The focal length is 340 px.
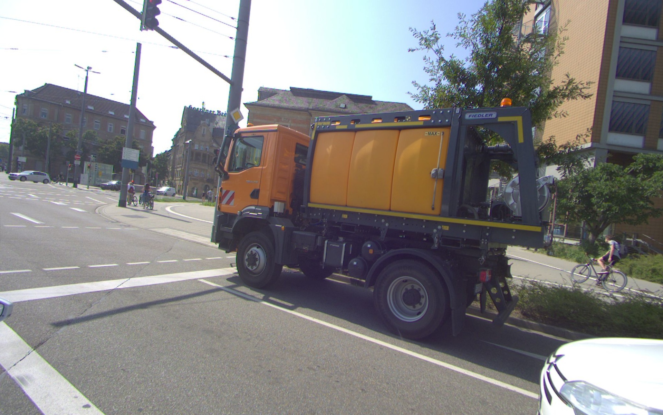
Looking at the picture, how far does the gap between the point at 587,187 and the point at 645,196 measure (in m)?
2.80

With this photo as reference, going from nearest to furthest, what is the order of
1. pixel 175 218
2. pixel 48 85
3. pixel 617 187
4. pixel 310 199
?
pixel 310 199
pixel 175 218
pixel 617 187
pixel 48 85

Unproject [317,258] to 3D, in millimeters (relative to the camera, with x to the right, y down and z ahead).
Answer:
(-286, 740, 6265)

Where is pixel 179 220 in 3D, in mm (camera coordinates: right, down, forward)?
(-8042, 165, 17859)

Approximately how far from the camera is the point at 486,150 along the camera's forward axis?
594 centimetres

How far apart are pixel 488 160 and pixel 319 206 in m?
3.25

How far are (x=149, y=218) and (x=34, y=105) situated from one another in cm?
7664

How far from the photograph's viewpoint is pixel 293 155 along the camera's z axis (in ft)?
22.0

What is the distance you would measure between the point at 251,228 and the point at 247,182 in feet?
3.17

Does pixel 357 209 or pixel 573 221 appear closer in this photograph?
pixel 357 209

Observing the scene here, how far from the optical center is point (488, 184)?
20.4ft

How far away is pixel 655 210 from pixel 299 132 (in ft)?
73.1

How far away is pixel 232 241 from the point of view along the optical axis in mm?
7321

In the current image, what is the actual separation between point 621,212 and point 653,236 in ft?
19.2

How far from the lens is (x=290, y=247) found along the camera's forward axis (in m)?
5.89

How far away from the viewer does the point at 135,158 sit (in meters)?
22.8

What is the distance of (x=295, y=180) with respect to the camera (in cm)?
676

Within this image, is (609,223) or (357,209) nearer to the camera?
(357,209)

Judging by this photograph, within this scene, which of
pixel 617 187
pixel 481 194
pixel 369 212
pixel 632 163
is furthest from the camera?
pixel 632 163

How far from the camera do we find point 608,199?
1992 cm

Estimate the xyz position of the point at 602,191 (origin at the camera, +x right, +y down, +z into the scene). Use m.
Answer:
(15.86, -1.41, 20.03)

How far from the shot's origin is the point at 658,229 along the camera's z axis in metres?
22.2

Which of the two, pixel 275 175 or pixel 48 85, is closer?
pixel 275 175
